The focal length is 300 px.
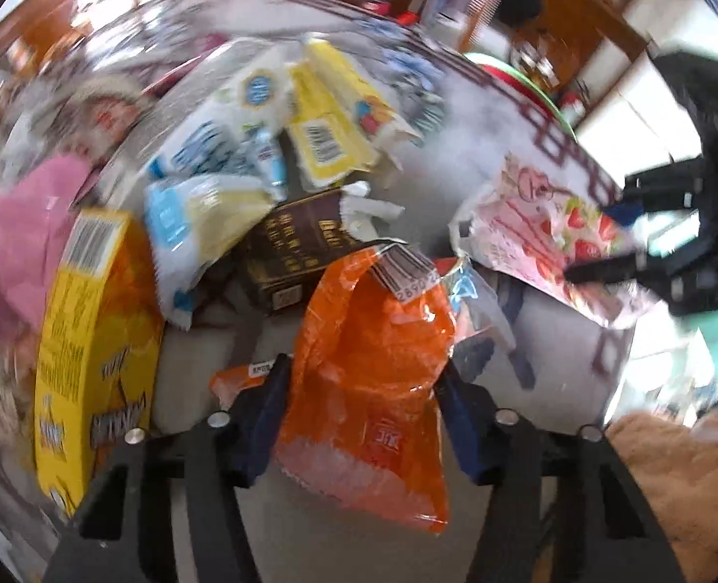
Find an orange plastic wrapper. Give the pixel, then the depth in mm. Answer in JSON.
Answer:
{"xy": [371, 373], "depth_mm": 105}

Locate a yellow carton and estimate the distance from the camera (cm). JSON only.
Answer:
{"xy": [327, 136], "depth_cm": 15.3}

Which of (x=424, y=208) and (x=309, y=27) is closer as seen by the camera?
(x=424, y=208)

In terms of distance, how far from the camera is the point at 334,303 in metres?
0.105

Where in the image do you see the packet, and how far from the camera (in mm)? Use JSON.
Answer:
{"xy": [544, 235], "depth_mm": 142}

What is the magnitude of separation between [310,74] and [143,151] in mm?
114

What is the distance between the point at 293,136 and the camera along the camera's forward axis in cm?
15.1

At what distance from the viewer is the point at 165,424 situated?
0.123 meters

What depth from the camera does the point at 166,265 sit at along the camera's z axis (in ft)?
0.313

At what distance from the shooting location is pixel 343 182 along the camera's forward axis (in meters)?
0.153

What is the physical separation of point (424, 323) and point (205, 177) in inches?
4.05

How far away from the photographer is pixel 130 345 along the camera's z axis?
0.103 m

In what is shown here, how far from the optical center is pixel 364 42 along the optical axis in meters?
0.237

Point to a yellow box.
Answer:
(90, 348)

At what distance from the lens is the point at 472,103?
0.229 meters

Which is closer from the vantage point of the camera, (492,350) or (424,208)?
(492,350)

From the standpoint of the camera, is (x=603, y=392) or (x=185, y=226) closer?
(x=185, y=226)

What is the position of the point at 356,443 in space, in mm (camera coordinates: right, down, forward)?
(-1, 57, 105)

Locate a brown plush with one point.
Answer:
[687,467]

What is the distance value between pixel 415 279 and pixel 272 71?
119 millimetres

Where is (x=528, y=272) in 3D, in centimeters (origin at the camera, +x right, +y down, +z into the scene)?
(9.5, -1.0, 15.1)

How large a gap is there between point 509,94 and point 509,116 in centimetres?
5.0

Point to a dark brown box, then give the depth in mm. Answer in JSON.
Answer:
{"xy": [297, 250], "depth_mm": 140}
